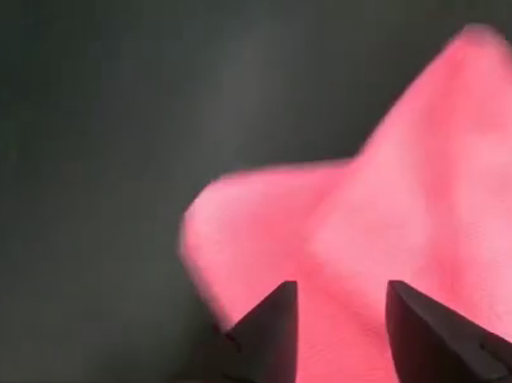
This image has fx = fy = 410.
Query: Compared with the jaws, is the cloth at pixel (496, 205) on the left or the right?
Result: right
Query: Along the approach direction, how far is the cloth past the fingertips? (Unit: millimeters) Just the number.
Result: 74
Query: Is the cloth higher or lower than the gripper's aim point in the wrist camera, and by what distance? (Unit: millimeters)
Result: 5 up
